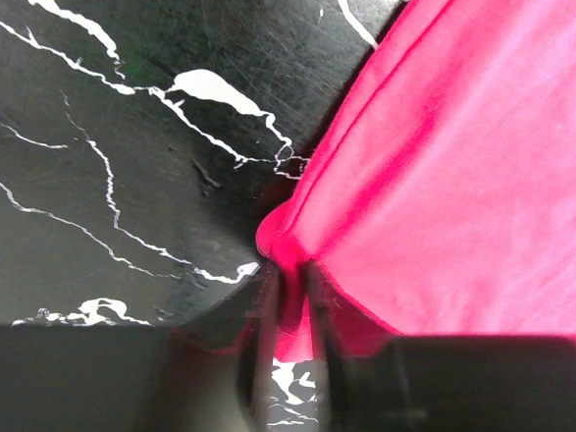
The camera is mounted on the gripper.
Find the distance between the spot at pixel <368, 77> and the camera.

11.3 centimeters

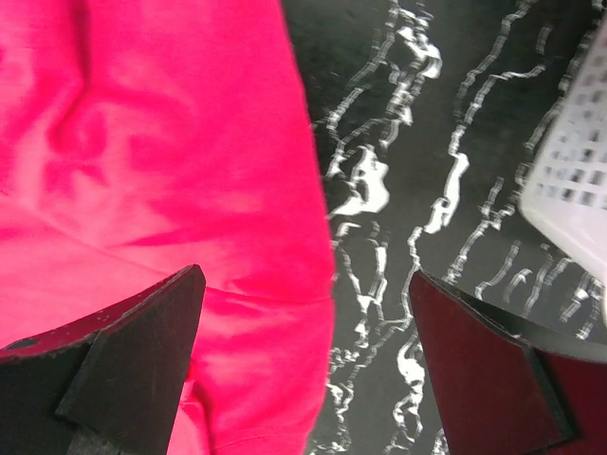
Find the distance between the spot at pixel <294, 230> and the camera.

21.3 centimeters

